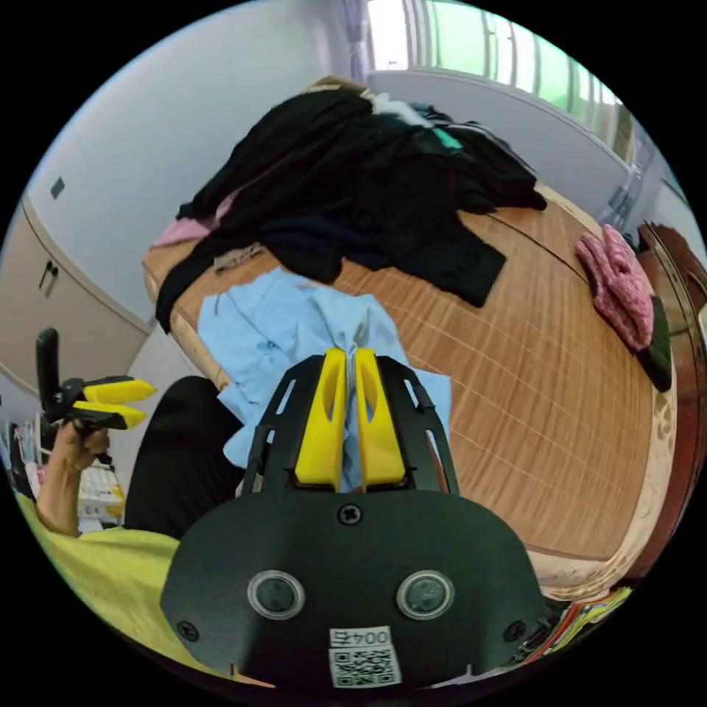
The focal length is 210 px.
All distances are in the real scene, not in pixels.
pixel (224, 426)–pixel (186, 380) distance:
117 mm.
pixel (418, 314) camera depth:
322 mm.
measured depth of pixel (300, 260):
371 mm.
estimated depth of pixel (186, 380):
302 mm.
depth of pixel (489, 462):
229 mm.
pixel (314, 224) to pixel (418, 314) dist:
271 mm.
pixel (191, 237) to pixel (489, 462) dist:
967 mm.
